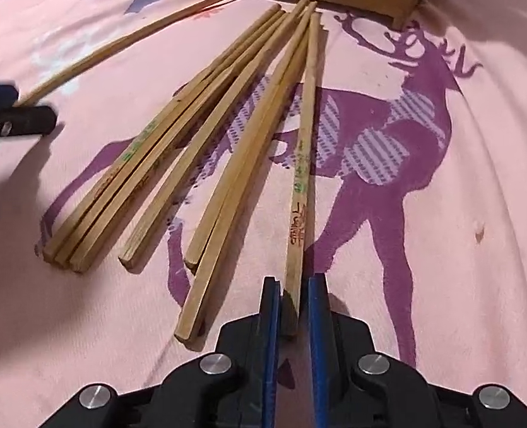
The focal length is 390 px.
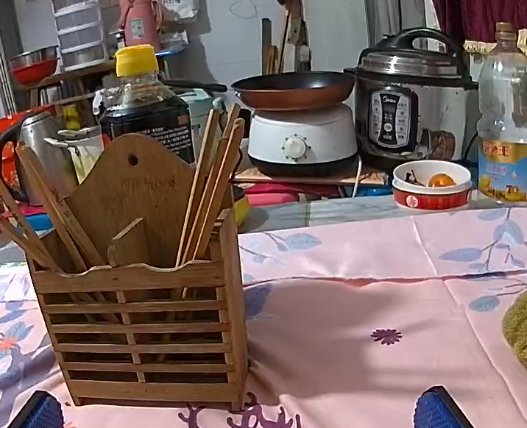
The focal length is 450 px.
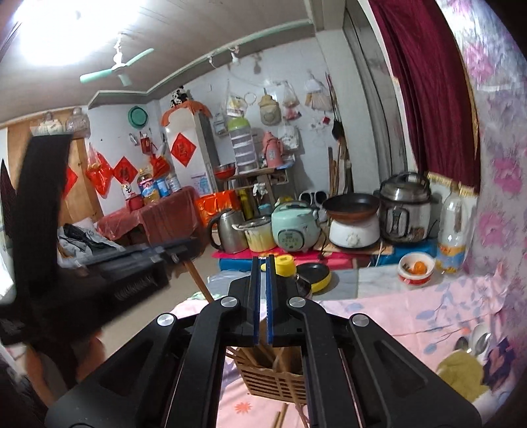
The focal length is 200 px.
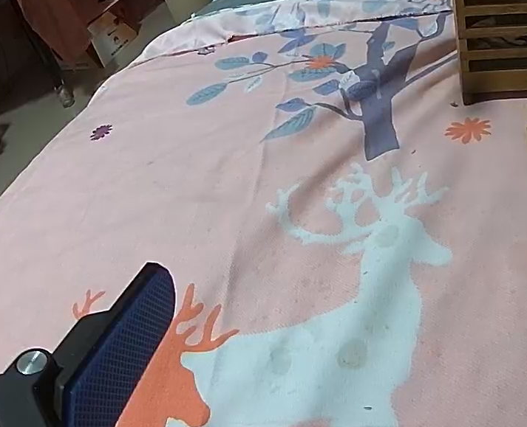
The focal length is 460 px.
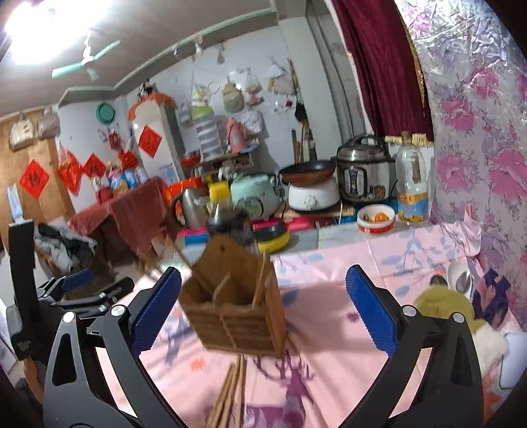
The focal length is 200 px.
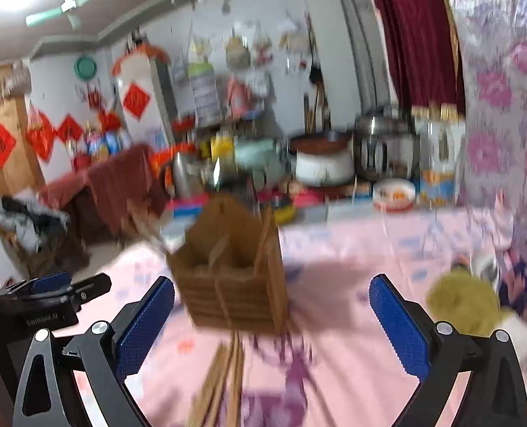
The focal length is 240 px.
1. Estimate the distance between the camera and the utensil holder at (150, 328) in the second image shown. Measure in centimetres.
Approximately 29.5 cm
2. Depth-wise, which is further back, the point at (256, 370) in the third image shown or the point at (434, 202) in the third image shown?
The point at (434, 202) in the third image shown
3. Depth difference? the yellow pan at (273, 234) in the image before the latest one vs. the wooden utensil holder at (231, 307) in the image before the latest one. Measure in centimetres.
Approximately 41.6 cm
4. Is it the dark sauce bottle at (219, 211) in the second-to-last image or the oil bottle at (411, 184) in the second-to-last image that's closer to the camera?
The dark sauce bottle
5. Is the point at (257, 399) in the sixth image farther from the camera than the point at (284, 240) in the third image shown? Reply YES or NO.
NO
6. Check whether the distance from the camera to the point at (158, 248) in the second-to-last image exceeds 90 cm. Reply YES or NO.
YES
